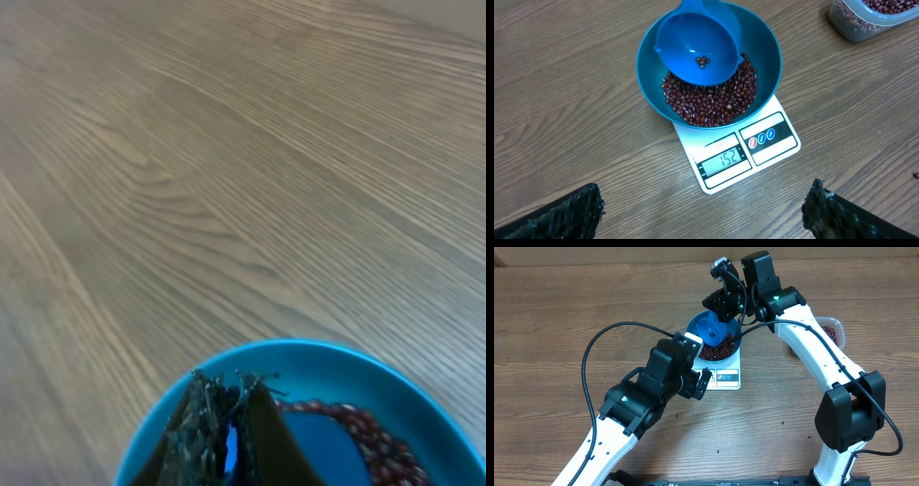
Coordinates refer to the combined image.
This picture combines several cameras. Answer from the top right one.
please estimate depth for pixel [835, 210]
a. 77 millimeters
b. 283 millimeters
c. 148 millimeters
a. 77 millimeters
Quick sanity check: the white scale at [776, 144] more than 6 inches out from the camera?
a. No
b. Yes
b. Yes
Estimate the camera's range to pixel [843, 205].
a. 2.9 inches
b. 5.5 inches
a. 2.9 inches
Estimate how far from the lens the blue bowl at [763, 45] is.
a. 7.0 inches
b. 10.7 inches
b. 10.7 inches
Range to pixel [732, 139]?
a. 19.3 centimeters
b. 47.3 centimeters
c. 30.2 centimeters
c. 30.2 centimeters
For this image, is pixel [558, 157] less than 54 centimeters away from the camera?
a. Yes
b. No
a. Yes
